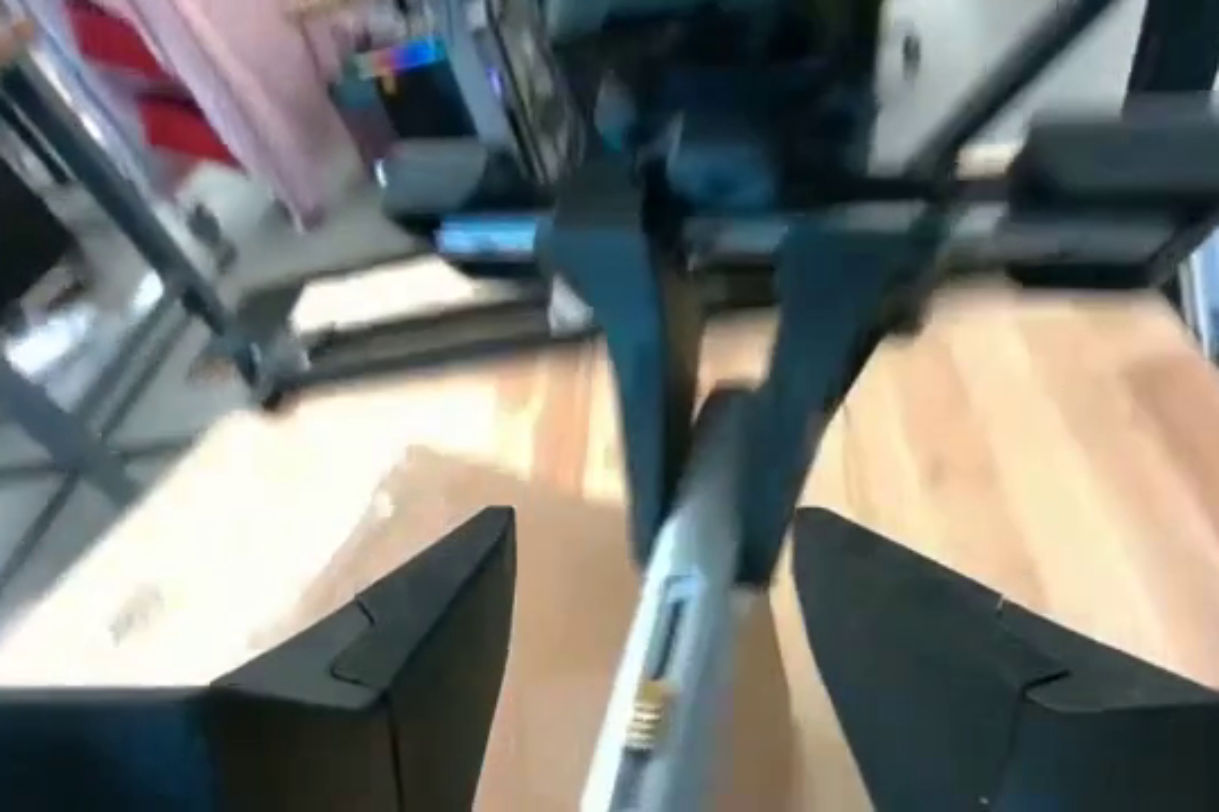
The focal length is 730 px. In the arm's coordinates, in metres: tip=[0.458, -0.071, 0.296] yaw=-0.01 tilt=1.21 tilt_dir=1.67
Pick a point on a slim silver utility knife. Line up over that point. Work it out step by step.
Slim silver utility knife: at (685, 592)
Where the gripper would land: (704, 657)
Error right in the picture: about -0.002 m
Error up in the picture: about 0.014 m
Picture right, in the arm's axes = (cos(yaw), sin(yaw)) = (cos(-0.01), sin(-0.01)) = (1.000, -0.010)
Picture up, in the arm's axes = (-sin(yaw), cos(yaw)) = (0.010, 1.000)
Move = error right * picture right + error up * picture up = -0.002 * (1.000, -0.010) + 0.014 * (0.010, 1.000) = (-0.002, 0.014) m
Target = tip + move = (0.458, -0.071) + (-0.002, 0.014) = (0.456, -0.057) m
Length of the move = sqrt((-0.002)^2 + 0.014^2) = 0.014 m
Lined up before the move (within 0.02 m)? 0.014 < 0.02, so yes
